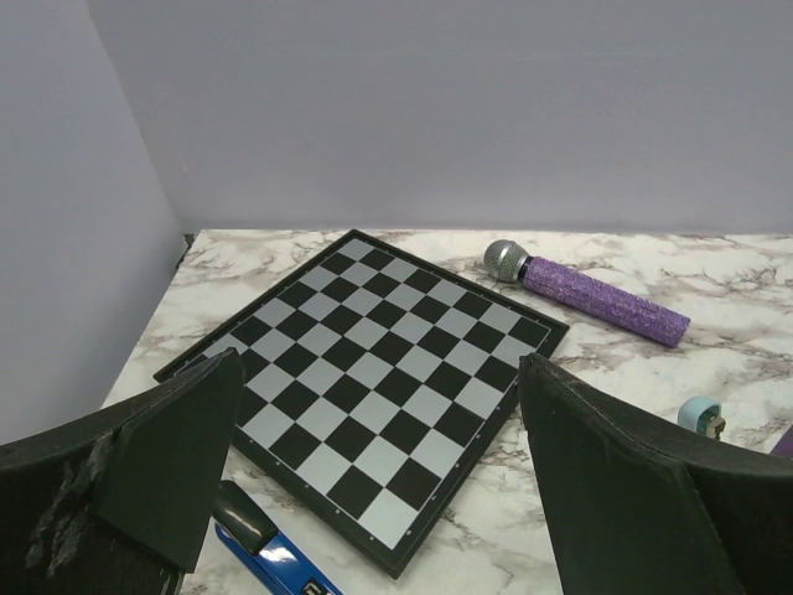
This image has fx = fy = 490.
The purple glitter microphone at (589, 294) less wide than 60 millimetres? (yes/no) yes
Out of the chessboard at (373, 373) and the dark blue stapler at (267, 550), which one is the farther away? the chessboard
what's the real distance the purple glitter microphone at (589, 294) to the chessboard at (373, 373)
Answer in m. 0.265 metres
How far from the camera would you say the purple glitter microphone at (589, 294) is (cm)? 55.6 centimetres
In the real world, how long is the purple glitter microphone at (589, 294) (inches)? 9.4 inches
